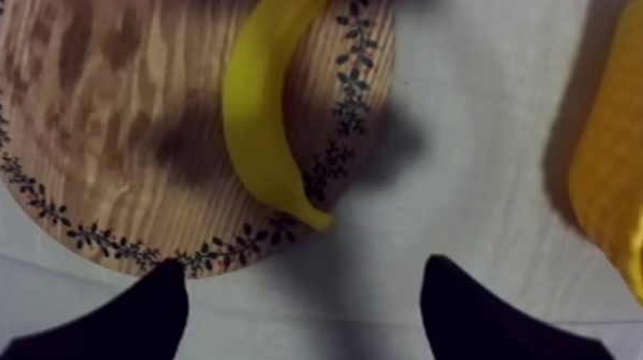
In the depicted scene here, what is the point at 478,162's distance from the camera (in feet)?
0.85

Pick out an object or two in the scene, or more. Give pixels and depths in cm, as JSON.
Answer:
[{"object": "board", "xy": [87, 116], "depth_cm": 24.8}, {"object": "basket", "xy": [617, 158], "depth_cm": 19.1}, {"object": "banana", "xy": [264, 105], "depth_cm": 21.1}]

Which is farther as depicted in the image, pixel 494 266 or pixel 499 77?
pixel 494 266

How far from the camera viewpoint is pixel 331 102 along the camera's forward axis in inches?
9.30

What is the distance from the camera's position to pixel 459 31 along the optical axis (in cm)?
23.5

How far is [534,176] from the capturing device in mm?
260

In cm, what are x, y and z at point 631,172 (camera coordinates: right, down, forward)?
(15.9, -0.4, 17.3)

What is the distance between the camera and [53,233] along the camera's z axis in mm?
264

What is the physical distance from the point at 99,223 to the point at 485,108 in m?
0.27

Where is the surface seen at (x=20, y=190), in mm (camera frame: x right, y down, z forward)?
(-225, 8, 256)

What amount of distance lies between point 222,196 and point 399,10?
15.6cm

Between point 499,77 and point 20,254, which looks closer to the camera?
point 499,77

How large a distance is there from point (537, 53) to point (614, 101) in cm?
5.9

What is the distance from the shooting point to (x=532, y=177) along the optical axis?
26.1 centimetres

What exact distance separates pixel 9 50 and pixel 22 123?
5.5cm

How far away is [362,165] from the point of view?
25.8cm

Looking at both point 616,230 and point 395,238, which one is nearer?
point 616,230

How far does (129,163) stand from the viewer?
0.26 m
